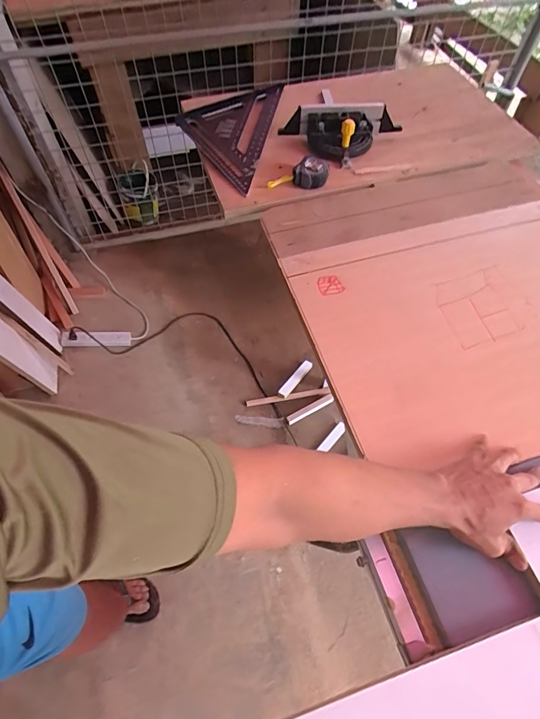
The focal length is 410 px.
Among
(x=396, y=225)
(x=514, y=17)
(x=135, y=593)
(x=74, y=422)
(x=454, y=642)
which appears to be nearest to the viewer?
(x=74, y=422)

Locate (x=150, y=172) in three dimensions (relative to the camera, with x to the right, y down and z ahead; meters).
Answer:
(-0.472, -0.740, 1.626)

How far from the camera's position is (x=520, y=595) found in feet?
1.50

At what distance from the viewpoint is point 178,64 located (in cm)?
139.0

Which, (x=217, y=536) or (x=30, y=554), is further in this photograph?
(x=217, y=536)

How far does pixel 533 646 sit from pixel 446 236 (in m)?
0.63

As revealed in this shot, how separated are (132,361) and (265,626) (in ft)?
3.09

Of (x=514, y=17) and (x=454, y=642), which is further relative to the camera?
(x=514, y=17)

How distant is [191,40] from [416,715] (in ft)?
5.47

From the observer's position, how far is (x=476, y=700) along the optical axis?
0.41 m

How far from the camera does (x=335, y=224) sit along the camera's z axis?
0.78 meters

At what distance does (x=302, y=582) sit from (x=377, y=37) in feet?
5.81

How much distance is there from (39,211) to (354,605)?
5.392 feet

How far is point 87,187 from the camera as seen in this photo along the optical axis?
1.47m

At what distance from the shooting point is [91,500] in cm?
20.6

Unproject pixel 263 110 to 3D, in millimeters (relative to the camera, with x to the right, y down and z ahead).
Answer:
(-16, -585, 966)

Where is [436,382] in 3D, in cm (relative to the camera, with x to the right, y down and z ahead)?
(24.6, 3.4, 60.8)

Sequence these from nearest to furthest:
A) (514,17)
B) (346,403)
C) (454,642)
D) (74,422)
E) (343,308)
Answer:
(74,422), (454,642), (346,403), (343,308), (514,17)

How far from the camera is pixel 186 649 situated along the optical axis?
1055mm

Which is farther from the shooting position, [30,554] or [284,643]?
[284,643]

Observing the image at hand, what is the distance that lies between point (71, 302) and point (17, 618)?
4.149ft

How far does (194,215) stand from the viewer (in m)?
1.70

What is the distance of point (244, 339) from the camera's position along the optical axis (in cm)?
165.2
